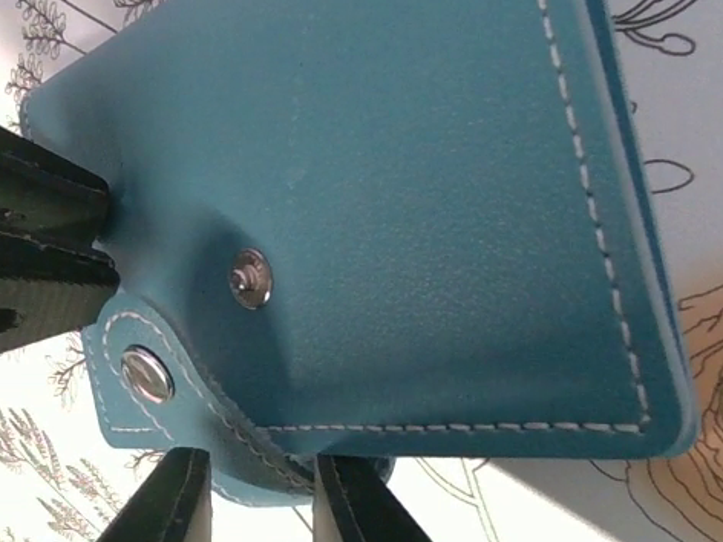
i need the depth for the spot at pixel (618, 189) 6.6 centimetres, roughly.
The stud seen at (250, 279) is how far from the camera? About 9.3 centimetres from the camera.
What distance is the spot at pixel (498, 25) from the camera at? 6.9 centimetres or so.
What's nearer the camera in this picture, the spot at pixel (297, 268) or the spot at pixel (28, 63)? The spot at pixel (297, 268) is in front.
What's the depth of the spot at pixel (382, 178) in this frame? Close to 7.9 centimetres.
